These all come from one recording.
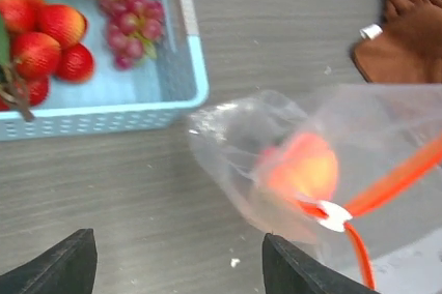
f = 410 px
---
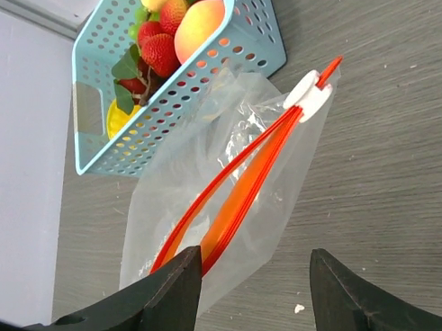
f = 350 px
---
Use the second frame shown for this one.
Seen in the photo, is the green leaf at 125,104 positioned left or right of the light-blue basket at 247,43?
Left.
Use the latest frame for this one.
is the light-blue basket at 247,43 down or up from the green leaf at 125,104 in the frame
Up.
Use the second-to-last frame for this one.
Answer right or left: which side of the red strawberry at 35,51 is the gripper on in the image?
Right.
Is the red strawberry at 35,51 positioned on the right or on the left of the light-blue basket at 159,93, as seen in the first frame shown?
Left.
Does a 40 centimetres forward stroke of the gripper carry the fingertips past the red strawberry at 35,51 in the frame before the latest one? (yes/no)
Yes.
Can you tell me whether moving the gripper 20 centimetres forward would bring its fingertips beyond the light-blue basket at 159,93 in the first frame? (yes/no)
No.
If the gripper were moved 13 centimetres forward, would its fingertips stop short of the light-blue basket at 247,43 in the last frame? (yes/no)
Yes.
